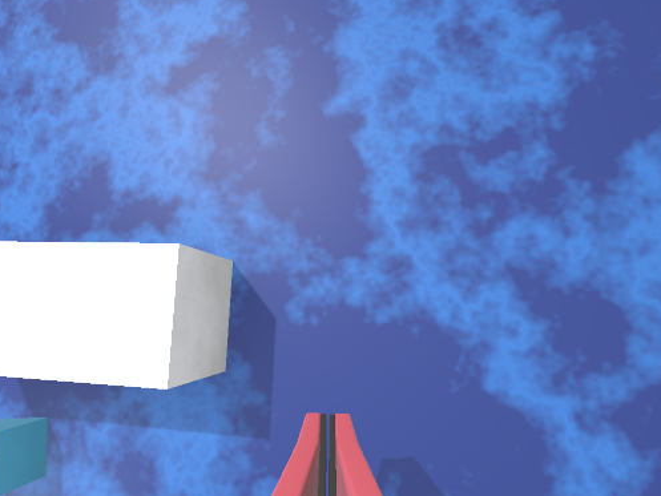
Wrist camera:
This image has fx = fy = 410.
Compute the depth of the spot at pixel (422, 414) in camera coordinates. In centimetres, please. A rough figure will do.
19cm

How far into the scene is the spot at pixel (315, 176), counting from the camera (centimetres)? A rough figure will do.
21cm

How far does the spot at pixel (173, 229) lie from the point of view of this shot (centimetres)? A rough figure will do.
22cm

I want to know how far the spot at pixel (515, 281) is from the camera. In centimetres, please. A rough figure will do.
19cm

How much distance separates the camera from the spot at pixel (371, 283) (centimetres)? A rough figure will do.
20cm

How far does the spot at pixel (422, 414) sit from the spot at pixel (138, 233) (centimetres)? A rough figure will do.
18cm

